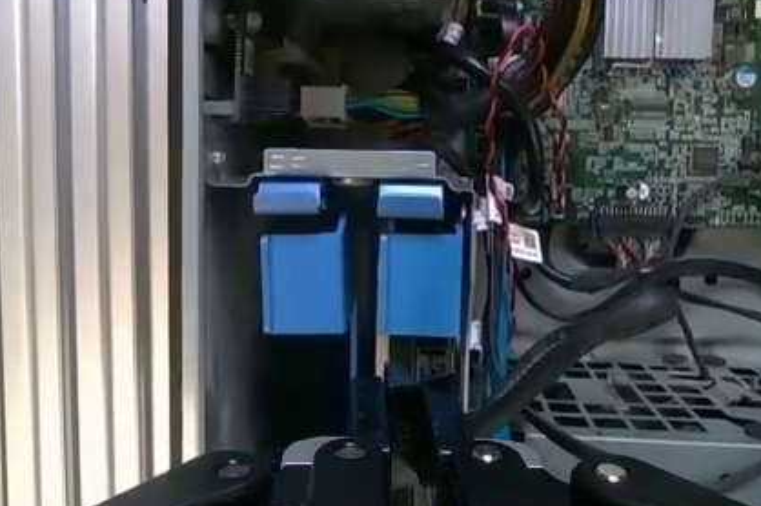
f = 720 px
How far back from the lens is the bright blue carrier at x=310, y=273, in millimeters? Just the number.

187

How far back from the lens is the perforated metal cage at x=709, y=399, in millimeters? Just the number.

274

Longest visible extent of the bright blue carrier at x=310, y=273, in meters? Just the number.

0.039

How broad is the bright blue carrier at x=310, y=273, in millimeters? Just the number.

22

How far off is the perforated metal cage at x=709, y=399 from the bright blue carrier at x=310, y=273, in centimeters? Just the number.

18.2

